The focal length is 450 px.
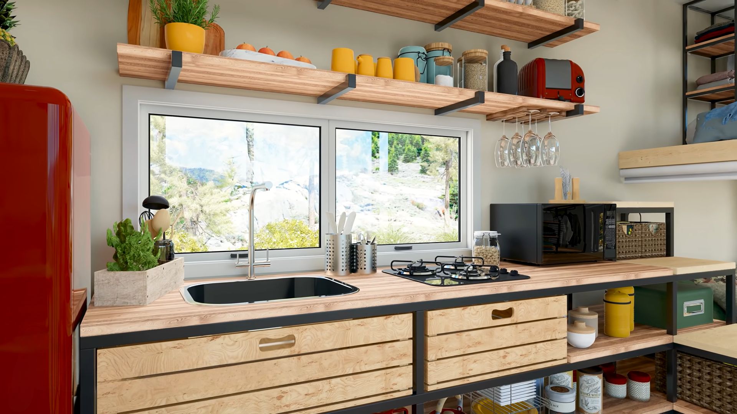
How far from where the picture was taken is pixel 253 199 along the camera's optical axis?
203 centimetres

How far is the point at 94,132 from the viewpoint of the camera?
6.08 ft

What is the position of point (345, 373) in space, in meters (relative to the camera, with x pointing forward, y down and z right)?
(1.59, 0.58, -0.08)

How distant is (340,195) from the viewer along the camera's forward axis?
243cm

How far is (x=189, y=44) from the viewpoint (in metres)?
1.72

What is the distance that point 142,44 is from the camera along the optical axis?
1.81 meters

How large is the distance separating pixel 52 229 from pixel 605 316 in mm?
2470

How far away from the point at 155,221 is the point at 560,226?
6.37ft

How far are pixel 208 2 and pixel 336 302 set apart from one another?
58.5 inches

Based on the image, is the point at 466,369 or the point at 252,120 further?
the point at 252,120

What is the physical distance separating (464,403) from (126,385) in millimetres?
1817

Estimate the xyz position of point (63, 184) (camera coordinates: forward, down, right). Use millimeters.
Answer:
(1151, -56, -772)

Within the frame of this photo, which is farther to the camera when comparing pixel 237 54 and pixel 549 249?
pixel 549 249

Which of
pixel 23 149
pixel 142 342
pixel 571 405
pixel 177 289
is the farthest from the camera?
pixel 571 405

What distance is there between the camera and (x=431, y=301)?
5.70 ft

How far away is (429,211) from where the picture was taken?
2672 mm

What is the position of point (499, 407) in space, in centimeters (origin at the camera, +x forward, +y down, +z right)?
(216, 95, 62)

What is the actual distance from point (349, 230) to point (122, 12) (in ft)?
4.46

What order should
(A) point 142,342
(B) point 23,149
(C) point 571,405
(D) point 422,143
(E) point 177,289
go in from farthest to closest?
(D) point 422,143
(C) point 571,405
(E) point 177,289
(A) point 142,342
(B) point 23,149

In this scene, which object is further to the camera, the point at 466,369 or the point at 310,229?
the point at 310,229

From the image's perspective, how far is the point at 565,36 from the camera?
268cm

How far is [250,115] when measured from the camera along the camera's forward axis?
7.20 feet

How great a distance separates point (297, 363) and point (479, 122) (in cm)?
182
